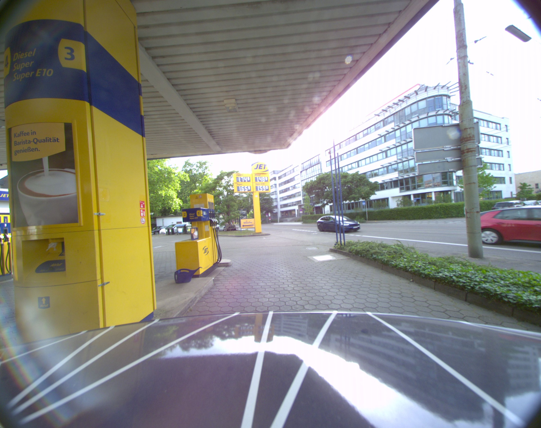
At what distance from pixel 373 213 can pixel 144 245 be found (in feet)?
113

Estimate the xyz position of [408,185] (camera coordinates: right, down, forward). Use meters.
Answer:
(28.10, -6.34, 39.08)

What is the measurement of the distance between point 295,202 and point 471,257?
2580 inches

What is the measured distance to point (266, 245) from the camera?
41.6 ft

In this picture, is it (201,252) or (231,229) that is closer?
(201,252)

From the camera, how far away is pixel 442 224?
1879 cm

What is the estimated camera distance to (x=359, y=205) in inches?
1982

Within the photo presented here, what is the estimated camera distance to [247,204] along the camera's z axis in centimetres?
7477

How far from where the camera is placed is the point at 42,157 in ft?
5.78

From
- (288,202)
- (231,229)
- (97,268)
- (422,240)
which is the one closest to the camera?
(97,268)

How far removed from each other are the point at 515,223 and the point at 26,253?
1318 centimetres

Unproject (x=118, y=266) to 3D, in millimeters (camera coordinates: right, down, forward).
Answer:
(-1796, 597, 2233)

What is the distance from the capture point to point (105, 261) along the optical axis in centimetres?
207

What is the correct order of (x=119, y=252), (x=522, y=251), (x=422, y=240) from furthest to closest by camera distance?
(x=422, y=240) > (x=522, y=251) > (x=119, y=252)

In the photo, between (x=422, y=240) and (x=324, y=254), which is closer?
(x=324, y=254)

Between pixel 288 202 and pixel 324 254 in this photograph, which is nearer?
pixel 324 254

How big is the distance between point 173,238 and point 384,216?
30376mm

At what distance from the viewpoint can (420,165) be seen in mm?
6288

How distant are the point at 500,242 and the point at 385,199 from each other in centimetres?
3974

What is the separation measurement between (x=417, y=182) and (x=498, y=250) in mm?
30547

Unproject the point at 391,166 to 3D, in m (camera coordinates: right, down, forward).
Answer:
(23.04, -9.45, 36.63)

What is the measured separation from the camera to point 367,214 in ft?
107

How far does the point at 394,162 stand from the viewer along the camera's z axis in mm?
35971
